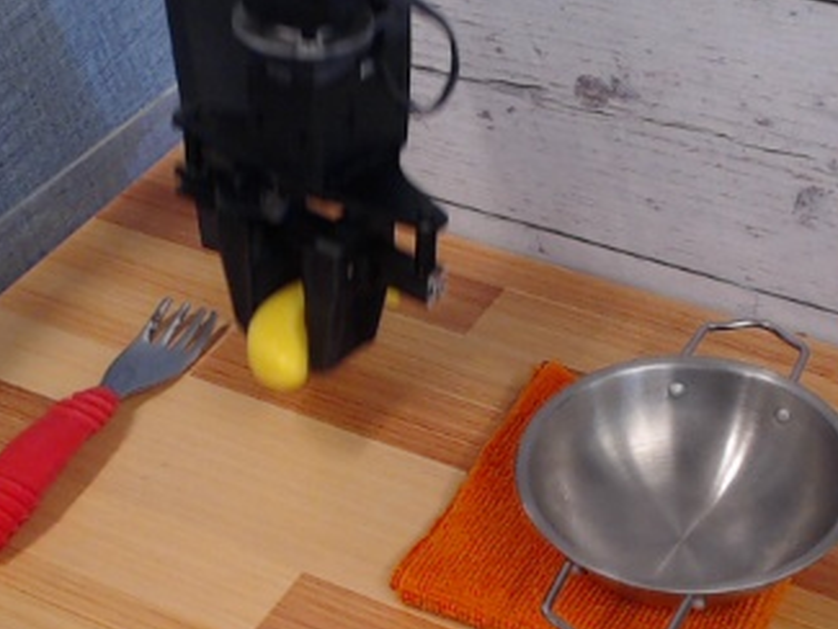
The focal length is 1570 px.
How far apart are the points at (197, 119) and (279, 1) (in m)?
0.068
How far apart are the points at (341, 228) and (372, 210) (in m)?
0.018
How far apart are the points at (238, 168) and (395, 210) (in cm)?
6.3
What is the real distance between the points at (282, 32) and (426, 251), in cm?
7.4
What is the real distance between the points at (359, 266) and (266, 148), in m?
0.044
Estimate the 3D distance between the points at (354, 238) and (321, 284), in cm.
1.9
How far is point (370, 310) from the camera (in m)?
0.511
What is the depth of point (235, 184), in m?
0.491
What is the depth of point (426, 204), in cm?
46.4
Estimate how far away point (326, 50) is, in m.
0.435
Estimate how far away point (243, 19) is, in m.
0.444
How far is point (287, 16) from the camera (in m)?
0.437
